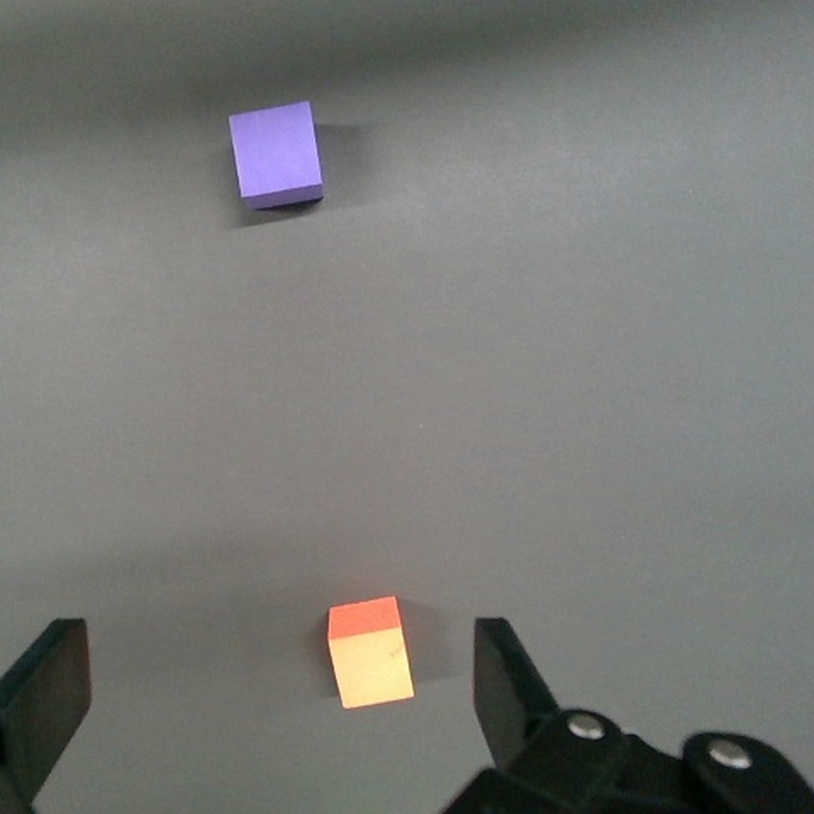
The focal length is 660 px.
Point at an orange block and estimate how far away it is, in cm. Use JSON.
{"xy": [368, 653], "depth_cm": 54.2}
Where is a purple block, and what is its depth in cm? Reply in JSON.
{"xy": [275, 153], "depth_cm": 49.4}
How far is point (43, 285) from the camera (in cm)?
57.0
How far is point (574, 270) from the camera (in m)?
0.545
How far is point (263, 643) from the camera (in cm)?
60.7
